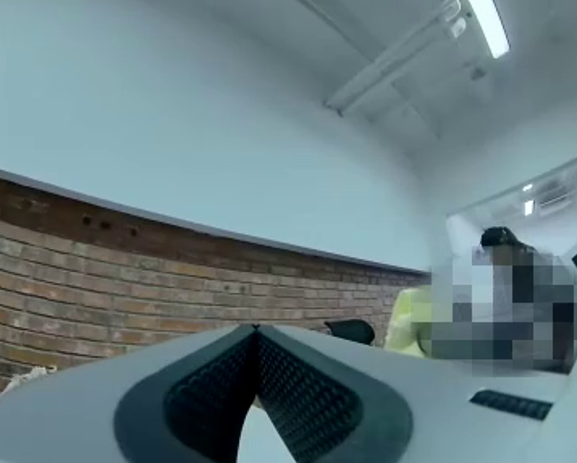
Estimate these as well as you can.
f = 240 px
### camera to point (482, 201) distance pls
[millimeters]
The camera is 2697 millimeters from point (482, 201).

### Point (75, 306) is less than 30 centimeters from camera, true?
no

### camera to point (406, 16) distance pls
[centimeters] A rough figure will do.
Somewhere near 164 centimeters.

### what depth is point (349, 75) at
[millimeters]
I'd estimate 2167 millimeters.

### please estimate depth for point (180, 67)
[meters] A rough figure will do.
Approximately 1.10 meters.

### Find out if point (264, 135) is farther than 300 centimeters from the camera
no

